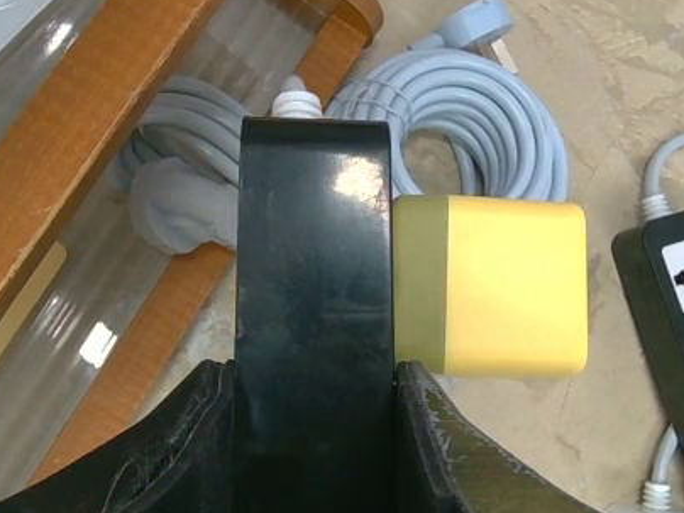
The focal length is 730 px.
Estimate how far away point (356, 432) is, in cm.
12.8
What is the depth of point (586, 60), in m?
0.387
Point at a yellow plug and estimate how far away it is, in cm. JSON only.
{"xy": [486, 286], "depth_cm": 16.1}
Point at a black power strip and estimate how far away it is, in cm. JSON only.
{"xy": [312, 248], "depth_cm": 13.6}
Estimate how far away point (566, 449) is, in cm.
35.7
